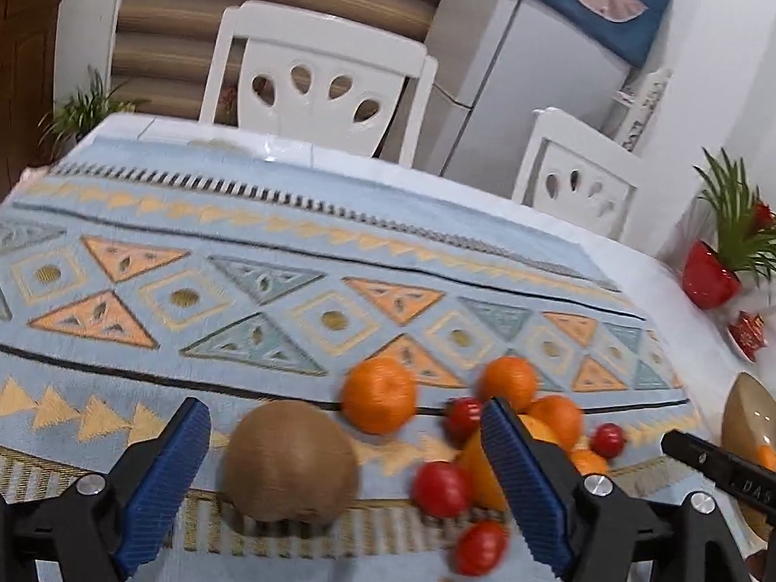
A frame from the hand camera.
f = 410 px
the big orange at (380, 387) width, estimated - 4.1 centimeters
